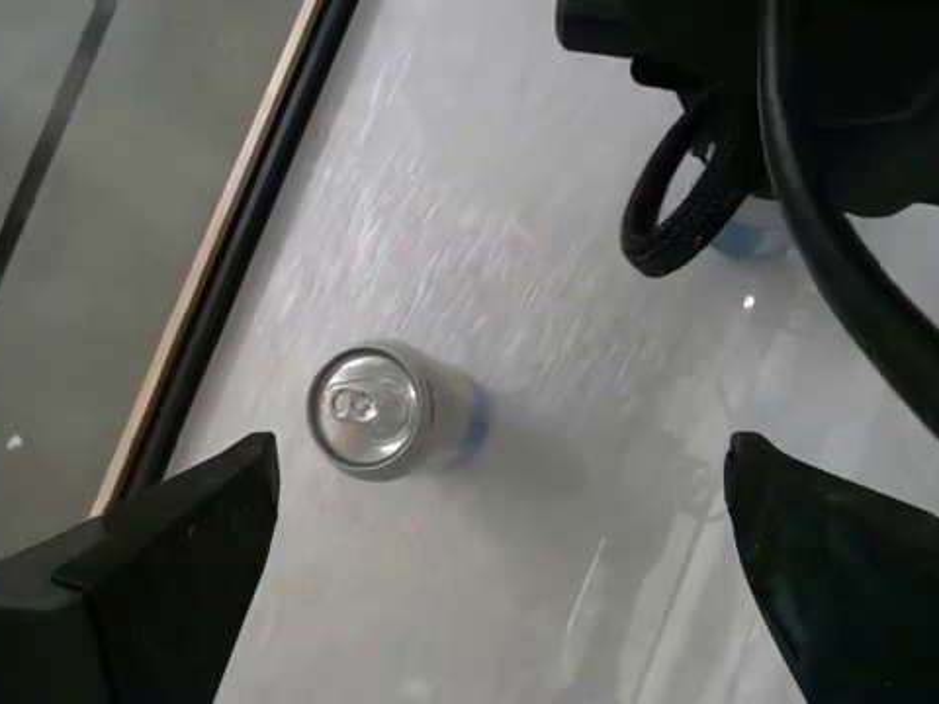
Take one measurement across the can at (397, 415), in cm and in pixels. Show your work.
Actual span ≈ 5.8 cm
Edge pixels: (379, 341), (411, 470)
Span in the image = √((411 − 379)² + (470 − 341)²) = 133 px
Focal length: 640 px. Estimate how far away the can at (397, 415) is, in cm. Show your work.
Depth = focal length × actual span / span in the image = 640 × 5.8 / 133 = 27.9 cm
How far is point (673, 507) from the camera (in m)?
0.347
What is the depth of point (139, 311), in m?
1.529
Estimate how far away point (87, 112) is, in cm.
165.8
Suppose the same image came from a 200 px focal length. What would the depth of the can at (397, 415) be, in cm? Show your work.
Depth = focal length × actual span / span in the image = 200 × 5.8 / 133 = 8.7 cm
